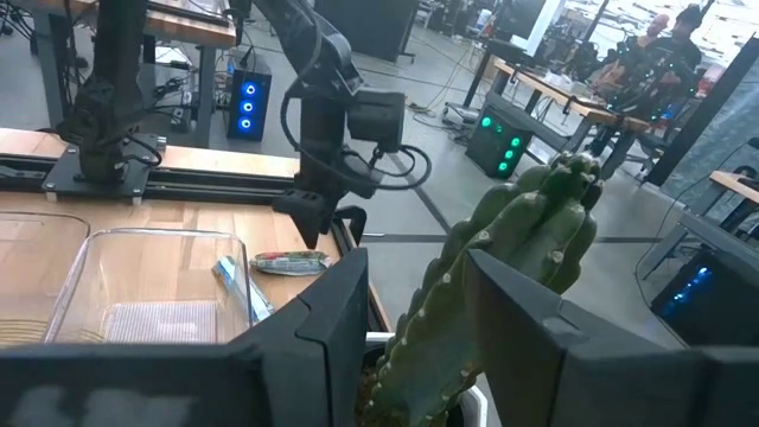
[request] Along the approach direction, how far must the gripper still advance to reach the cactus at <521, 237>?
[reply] Measured along the approach axis, the fingertips are short of the cactus at <521, 237> by 0.058 m.
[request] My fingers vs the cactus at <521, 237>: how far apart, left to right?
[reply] Taken left-right from the claw, the cactus at <521, 237> is located 0.052 m to the right.
